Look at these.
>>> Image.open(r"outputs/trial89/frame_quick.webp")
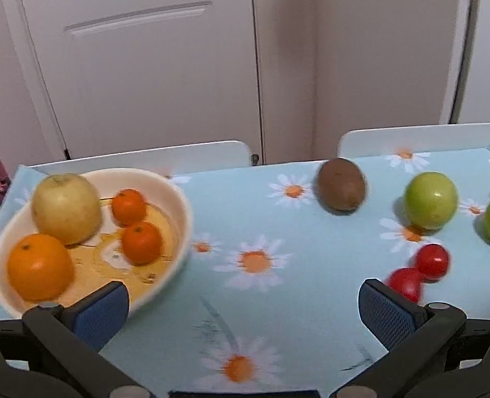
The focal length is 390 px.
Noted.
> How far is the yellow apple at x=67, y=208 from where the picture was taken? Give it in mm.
Approx. 329 millimeters.
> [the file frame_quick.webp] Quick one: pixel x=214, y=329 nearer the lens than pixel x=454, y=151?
Yes.
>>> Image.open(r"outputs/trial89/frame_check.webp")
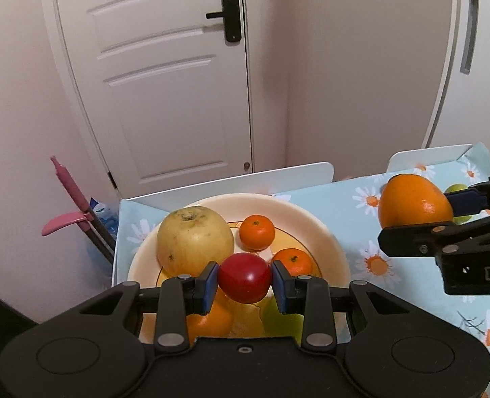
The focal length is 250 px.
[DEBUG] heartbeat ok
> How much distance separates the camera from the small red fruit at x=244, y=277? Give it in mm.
Approx. 131 millimeters.
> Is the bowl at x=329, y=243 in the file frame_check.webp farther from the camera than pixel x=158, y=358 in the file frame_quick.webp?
No.
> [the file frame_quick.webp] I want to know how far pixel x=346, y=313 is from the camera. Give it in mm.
Approx. 291 millimeters.
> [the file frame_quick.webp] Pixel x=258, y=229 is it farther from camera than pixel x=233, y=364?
Yes.
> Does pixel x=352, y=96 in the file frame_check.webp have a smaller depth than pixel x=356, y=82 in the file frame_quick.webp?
Yes.
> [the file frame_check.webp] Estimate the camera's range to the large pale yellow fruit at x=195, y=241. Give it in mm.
Approx. 203 millimeters.
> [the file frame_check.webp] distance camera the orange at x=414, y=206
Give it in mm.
Approx. 125 millimeters.
